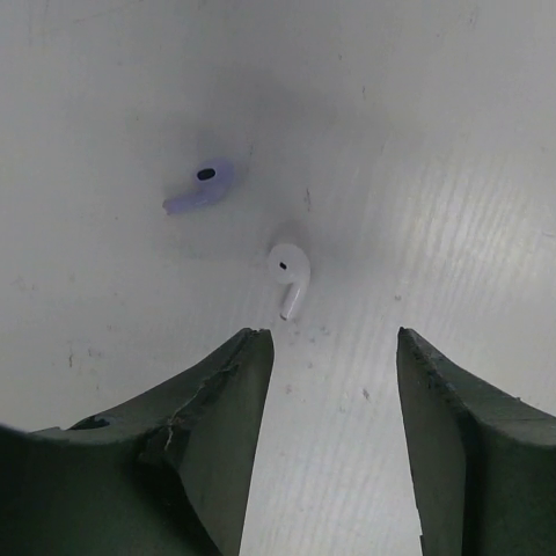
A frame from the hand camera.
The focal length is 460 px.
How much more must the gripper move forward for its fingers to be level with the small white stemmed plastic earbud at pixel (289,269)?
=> 41 mm
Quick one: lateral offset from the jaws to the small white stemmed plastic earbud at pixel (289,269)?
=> Left: 17 mm
